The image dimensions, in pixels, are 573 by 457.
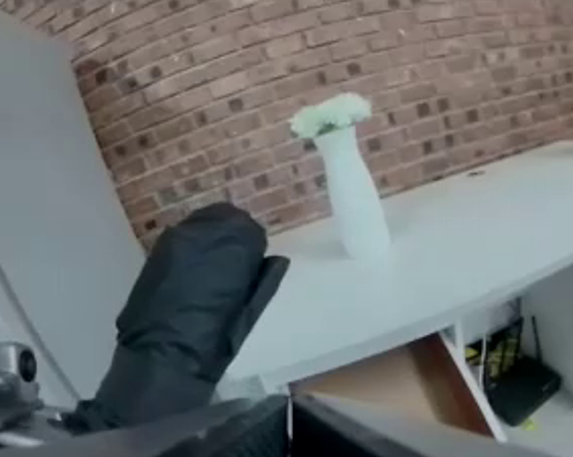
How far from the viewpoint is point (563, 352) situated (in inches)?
29.60

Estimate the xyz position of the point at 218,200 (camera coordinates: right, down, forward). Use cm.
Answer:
(-20.5, -8.6, 91.5)

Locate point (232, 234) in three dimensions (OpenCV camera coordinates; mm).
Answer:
(-31, 3, 175)

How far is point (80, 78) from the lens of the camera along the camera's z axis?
794 millimetres

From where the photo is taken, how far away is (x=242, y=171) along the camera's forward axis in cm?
90.1

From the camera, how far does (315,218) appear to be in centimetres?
95.0

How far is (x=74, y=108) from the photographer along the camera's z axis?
706 mm

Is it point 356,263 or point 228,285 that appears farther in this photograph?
point 356,263

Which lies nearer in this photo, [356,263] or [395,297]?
[395,297]

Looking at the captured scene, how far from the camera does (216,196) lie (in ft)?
2.989

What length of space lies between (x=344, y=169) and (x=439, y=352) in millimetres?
373

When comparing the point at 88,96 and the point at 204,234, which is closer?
the point at 204,234

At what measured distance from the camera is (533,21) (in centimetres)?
84.4

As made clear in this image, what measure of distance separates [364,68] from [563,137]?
875 mm

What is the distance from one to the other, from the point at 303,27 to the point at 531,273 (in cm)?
85.2

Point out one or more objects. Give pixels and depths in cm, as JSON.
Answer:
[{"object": "drawer", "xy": [383, 384], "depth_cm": 52.9}, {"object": "umbrella", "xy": [185, 307], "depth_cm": 14.8}]

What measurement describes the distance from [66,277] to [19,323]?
159 millimetres

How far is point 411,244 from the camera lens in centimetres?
55.7
